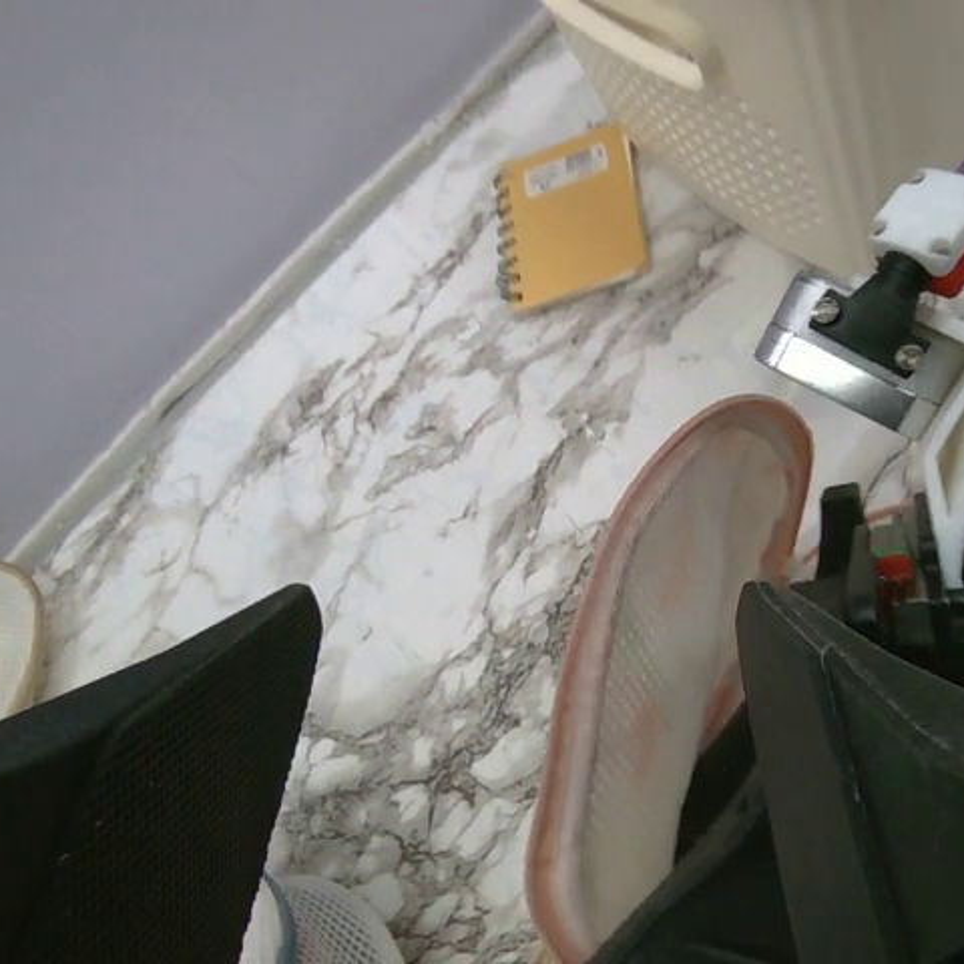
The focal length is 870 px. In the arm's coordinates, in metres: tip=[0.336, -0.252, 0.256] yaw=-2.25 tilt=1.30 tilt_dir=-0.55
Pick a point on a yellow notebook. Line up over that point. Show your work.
Yellow notebook: pixel (571, 225)
Where the gripper would land: (784, 748)
Offset right in the picture ≈ -0.088 m
Offset up in the picture ≈ 0.285 m
Picture right, in the arm's axes = (cos(yaw), sin(yaw)) = (cos(-2.25), sin(-2.25)) = (-0.628, -0.778)
Picture up, in the arm's axes = (-sin(yaw), cos(yaw)) = (0.778, -0.628)
Move = offset right * picture right + offset up * picture up = -0.088 * (-0.628, -0.778) + 0.285 * (0.778, -0.628) = (0.277, -0.111) m
New position = tip + move = (0.336, -0.252) + (0.277, -0.111) = (0.613, -0.363) m
Length of the move = sqrt(0.277^2 + (-0.111)^2) = 0.298 m
Lined up before the move (within 0.02 m)? 0.298 >= 0.02, so no
